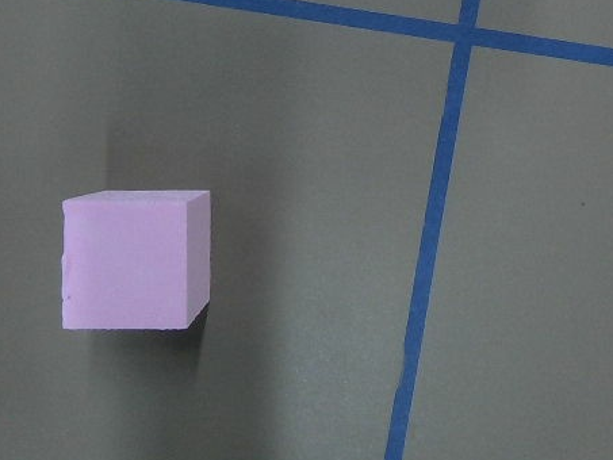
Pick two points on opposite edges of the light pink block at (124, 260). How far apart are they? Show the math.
True size ~ 7.7 cm
Edge pixels: (62, 260), (210, 260)
Size in the image = 210 - 62 = 148 px
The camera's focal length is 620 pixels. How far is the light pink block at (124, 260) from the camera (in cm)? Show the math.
Distance from the camera = focal length * true size / size in the image = 620 * 7.7 / 148 = 32.3 cm
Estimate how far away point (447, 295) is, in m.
0.361
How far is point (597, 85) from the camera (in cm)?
35.5
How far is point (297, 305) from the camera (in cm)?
36.3
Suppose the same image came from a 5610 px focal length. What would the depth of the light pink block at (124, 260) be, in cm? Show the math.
Distance from the camera = focal length * true size / size in the image = 5610 * 7.7 / 148 = 291.9 cm
